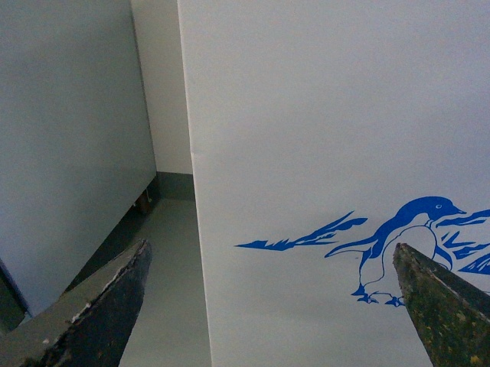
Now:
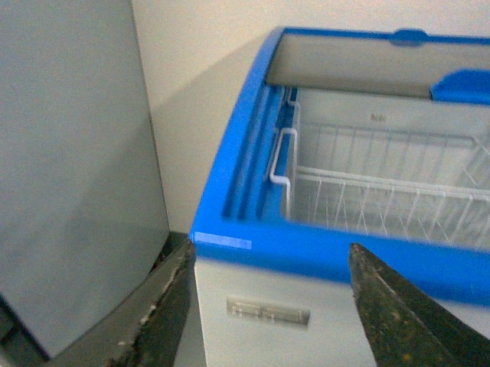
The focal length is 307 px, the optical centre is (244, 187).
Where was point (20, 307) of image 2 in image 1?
[20, 281]
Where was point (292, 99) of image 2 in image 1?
hidden
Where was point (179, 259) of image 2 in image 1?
on the gripper
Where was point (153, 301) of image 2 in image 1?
on the gripper
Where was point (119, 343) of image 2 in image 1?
on the gripper
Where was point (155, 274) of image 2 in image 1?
on the gripper
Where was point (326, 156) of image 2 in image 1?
hidden
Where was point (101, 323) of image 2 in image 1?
on the gripper
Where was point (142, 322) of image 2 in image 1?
on the gripper
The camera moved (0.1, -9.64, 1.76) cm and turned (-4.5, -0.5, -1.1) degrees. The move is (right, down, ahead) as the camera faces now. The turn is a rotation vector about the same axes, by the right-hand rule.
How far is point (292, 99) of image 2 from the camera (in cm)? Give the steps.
In image 1: hidden, so can't triangulate
Depth by eye ≈ 52.5 cm
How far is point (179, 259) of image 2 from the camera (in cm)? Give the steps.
In image 1: it moves with the camera, so can't triangulate
Depth by eye ≈ 8.6 cm
